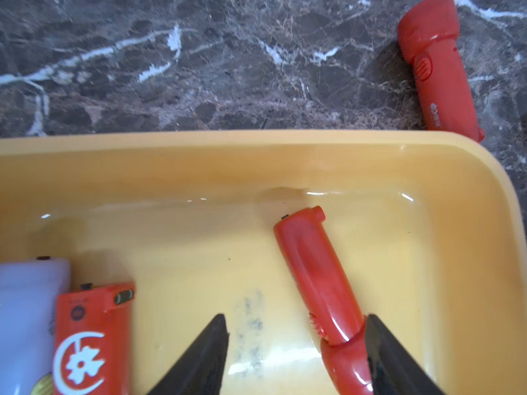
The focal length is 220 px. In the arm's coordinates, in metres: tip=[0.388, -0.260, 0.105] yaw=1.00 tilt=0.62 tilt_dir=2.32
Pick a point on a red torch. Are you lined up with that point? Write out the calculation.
Red torch: pixel (318, 276)
Where the gripper would land if it went straight down: (277, 279)
Gap right in the image: about 0.024 m
Gap up in the image: about 0.008 m
Image right, in the arm's axes = (cos(yaw), sin(yaw)) = (cos(1.00), sin(1.00)) = (0.540, 0.841)
Image up, in the arm's axes = (-sin(yaw), cos(yaw)) = (-0.841, 0.540)
Move = gap right * image right + gap up * image up = 0.024 * (0.540, 0.841) + 0.008 * (-0.841, 0.540) = (0.006, 0.025) m
Target = tip + move = (0.388, -0.260) + (0.006, 0.025) = (0.394, -0.235) m
Length of the move = sqrt(0.006^2 + 0.025^2) = 0.026 m
Lined up (within 0.02 m)? 0.026 >= 0.02, so no
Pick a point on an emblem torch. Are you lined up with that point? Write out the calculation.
Emblem torch: pixel (90, 328)
Where the gripper would land if it went straight down: (277, 279)
Gap right in the image: about -0.117 m
Gap up in the image: about -0.017 m
Image right, in the arm's axes = (cos(yaw), sin(yaw)) = (cos(1.00), sin(1.00)) = (0.540, 0.841)
Image up, in the arm's axes = (-sin(yaw), cos(yaw)) = (-0.841, 0.540)
Move = gap right * image right + gap up * image up = -0.117 * (0.540, 0.841) + (-0.017) * (-0.841, 0.540) = (-0.049, -0.108) m
Target = tip + move = (0.388, -0.260) + (-0.049, -0.108) = (0.339, -0.368) m
Length of the move = sqrt((-0.049)^2 + (-0.108)^2) = 0.119 m
Lined up (within 0.02 m)? 0.119 >= 0.02, so no
